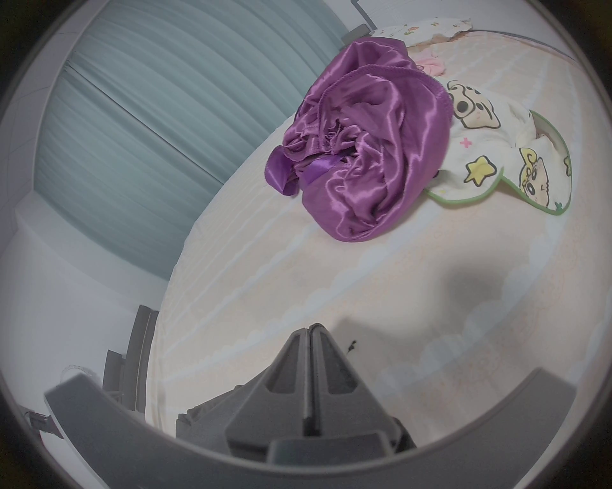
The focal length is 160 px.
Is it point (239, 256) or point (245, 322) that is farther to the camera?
point (239, 256)

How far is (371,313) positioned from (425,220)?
0.077 m

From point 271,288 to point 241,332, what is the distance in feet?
0.215

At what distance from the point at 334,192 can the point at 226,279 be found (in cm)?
22.7

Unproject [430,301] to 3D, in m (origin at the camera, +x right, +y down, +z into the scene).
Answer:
(0.073, 0.033, 0.080)

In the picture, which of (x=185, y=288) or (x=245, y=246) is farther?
(x=185, y=288)

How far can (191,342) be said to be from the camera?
0.803ft

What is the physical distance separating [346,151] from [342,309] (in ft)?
0.475

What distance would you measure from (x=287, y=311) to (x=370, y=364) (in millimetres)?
85

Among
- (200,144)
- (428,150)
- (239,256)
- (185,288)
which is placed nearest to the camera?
(428,150)

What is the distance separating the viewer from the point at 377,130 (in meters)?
0.091

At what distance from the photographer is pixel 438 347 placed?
0.065 meters

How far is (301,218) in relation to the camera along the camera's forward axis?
0.672 ft

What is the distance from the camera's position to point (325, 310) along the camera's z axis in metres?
0.123

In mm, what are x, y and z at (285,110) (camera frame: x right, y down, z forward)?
(-160, -1059, 1074)

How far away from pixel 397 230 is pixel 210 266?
15.05 inches

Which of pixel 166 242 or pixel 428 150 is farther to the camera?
pixel 166 242

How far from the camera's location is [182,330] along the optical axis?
11.79 inches

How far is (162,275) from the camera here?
173.9 cm

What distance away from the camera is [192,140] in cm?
101.0

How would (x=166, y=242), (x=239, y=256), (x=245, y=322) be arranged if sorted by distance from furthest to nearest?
(x=166, y=242)
(x=239, y=256)
(x=245, y=322)

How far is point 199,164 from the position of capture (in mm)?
1150

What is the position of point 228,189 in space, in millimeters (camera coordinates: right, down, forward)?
(-389, -282, 765)
